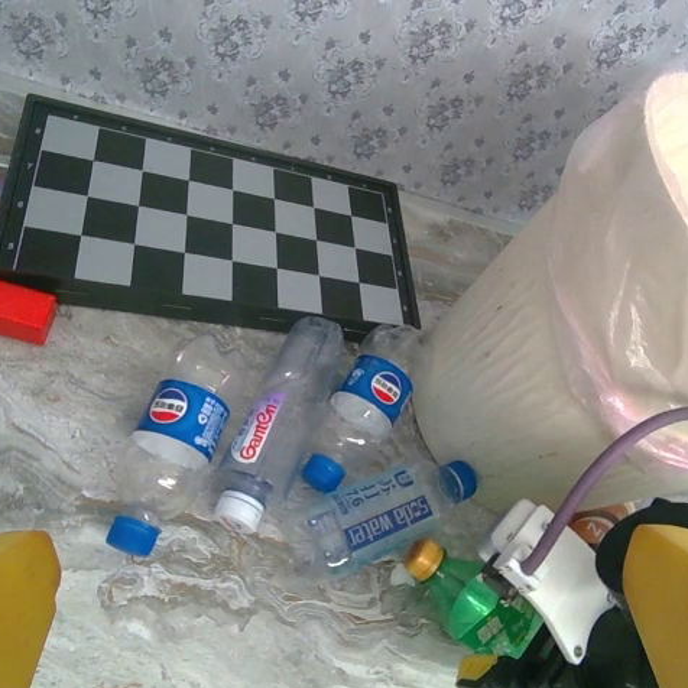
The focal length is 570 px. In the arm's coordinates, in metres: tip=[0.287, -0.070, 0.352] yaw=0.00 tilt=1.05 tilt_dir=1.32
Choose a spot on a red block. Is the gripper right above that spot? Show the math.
Red block: pixel (3, 310)
Where the gripper would land: (133, 661)
Gap right in the picture ≈ -0.130 m
Gap up in the picture ≈ 0.215 m
Picture right, in the arm's axes = (cos(yaw), sin(yaw)) = (cos(0.00), sin(0.00)) = (1.000, 0.000)
Picture up, in the arm's axes = (-sin(yaw), cos(yaw)) = (0.000, 1.000)
Move = gap right × picture right + gap up × picture up = -0.130 × (1.000, 0.000) + 0.215 × (0.000, 1.000) = (-0.130, 0.215) m
Target = tip + move = (0.287, -0.070) + (-0.130, 0.215) = (0.157, 0.145) m
Distance to move = √((-0.130)² + 0.215²) = 0.251 m
Lined up (within 0.02 m)? 0.251 ≥ 0.02, so no
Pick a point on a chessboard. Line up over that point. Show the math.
Chessboard: pixel (210, 216)
Where the gripper would land: (133, 661)
Gap right in the picture ≈ 0.000 m
Gap up in the picture ≈ 0.339 m
Picture right, in the arm's axes = (cos(yaw), sin(yaw)) = (cos(0.00), sin(0.00)) = (1.000, 0.000)
Picture up, in the arm's axes = (-sin(yaw), cos(yaw)) = (0.000, 1.000)
Move = gap right × picture right + gap up × picture up = 0.000 × (1.000, 0.000) + 0.339 × (0.000, 1.000) = (0.000, 0.339) m
Target = tip + move = (0.287, -0.070) + (0.000, 0.339) = (0.287, 0.269) m
Distance to move = √(0.000² + 0.339²) = 0.339 m
Lined up before the move (within 0.02 m)? 0.339 ≥ 0.02, so no
